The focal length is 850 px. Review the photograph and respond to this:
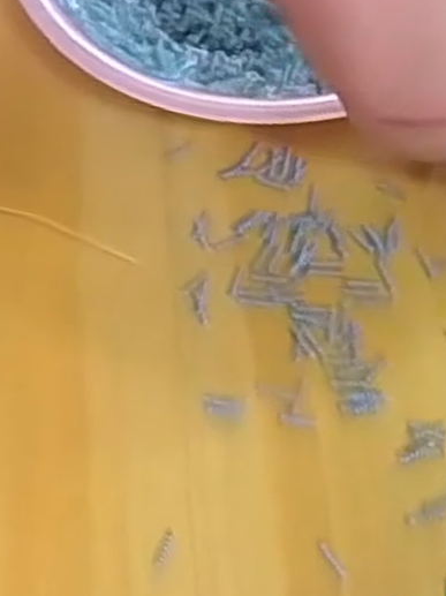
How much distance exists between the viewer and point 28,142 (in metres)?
0.317

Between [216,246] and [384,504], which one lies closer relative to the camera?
[384,504]

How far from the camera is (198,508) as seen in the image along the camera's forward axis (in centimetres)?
24.9

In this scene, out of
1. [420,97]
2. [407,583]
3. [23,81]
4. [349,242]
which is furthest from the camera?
[23,81]

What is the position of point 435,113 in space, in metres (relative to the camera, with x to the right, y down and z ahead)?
(0.052, -0.044, 0.217)

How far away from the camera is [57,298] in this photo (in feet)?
0.937

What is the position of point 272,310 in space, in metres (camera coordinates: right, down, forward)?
(0.016, 0.004, 0.281)

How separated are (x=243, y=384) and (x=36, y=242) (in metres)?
0.089

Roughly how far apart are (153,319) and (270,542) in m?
0.082

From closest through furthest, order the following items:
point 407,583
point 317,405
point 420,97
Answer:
point 420,97
point 407,583
point 317,405

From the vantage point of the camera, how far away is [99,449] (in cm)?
25.7

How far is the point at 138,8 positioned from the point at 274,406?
0.500 feet

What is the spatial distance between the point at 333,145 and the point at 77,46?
93 millimetres

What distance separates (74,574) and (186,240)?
0.118m

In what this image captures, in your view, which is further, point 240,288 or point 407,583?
point 240,288

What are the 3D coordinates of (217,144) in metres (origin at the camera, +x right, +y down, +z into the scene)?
(-0.002, -0.054, 0.312)

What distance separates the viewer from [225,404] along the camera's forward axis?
0.868 ft

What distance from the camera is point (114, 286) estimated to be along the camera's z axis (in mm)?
287

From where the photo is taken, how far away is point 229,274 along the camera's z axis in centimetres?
28.8

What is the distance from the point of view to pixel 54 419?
0.864ft

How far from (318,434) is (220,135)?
11.7cm

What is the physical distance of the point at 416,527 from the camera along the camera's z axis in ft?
0.807

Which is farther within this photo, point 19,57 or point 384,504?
point 19,57
